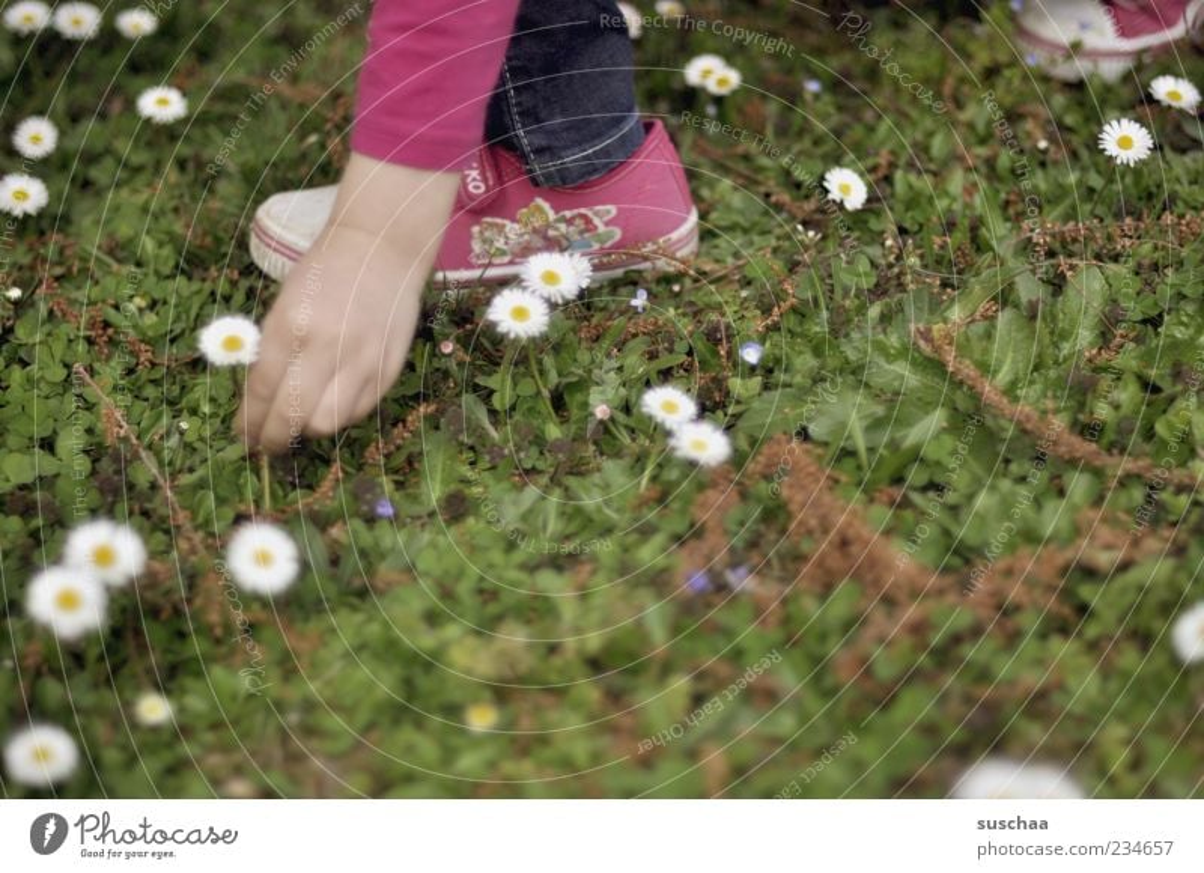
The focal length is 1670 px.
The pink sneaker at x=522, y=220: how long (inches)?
6.7 inches
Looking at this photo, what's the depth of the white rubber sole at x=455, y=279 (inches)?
24.9 inches
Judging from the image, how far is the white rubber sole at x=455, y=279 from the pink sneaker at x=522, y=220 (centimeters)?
3.7 centimeters
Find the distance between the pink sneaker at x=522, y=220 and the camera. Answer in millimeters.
646 millimeters
